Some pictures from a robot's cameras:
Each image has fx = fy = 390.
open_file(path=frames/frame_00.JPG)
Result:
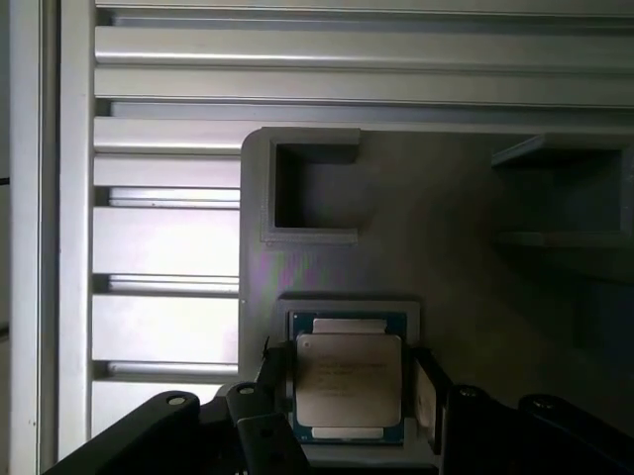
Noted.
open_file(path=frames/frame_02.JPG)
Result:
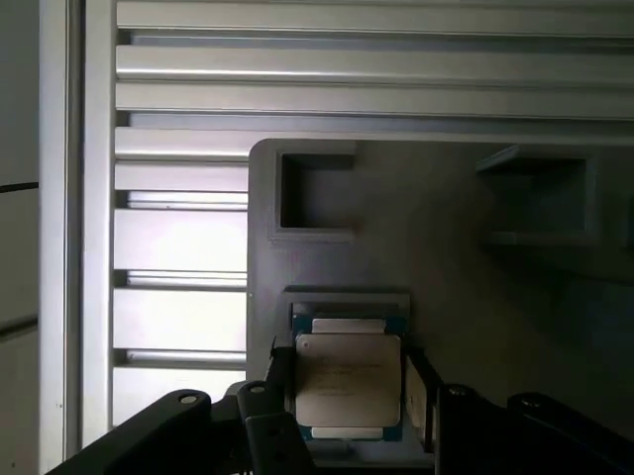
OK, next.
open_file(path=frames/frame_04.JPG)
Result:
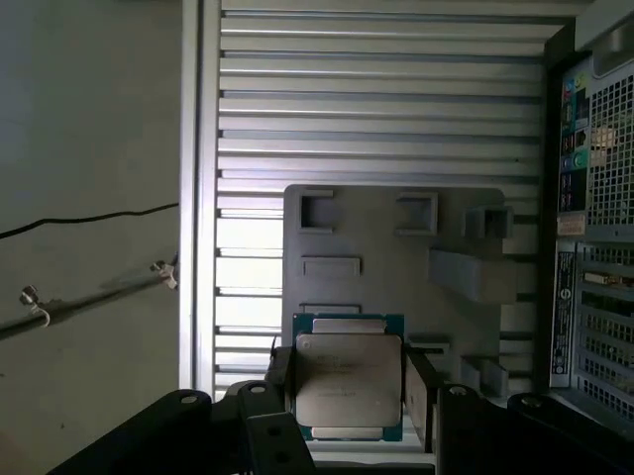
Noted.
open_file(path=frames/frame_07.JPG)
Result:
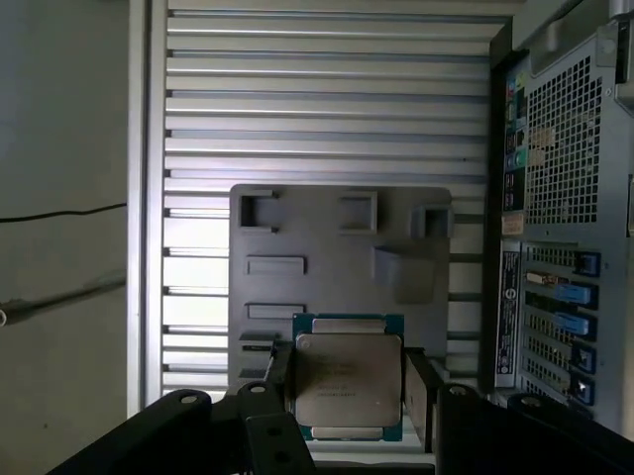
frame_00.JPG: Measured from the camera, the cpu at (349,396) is 15.6 centimeters away.
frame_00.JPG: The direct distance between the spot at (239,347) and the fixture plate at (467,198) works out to 11.7 centimeters.
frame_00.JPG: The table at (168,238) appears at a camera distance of 17.5 centimeters.
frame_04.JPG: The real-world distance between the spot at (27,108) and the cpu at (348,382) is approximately 149.4 centimeters.
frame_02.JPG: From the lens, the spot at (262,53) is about 19.0 centimeters away.
